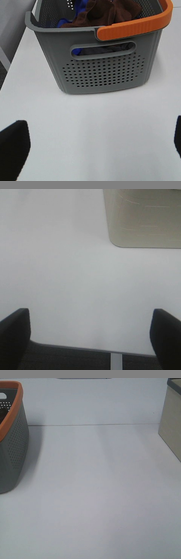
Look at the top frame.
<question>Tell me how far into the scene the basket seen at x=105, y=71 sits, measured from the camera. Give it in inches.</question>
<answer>Approx. 16.4 inches.</answer>
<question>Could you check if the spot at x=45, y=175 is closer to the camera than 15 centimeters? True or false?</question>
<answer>False.</answer>
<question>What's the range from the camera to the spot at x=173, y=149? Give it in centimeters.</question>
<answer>Approx. 37.1 centimeters.</answer>
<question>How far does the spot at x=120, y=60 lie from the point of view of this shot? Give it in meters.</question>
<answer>Approx. 0.395 meters.</answer>
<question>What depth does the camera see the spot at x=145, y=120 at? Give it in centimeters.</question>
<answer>Approx. 41.8 centimeters.</answer>
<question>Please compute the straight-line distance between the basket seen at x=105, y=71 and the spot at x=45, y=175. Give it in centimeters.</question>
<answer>Approx. 20.0 centimeters.</answer>
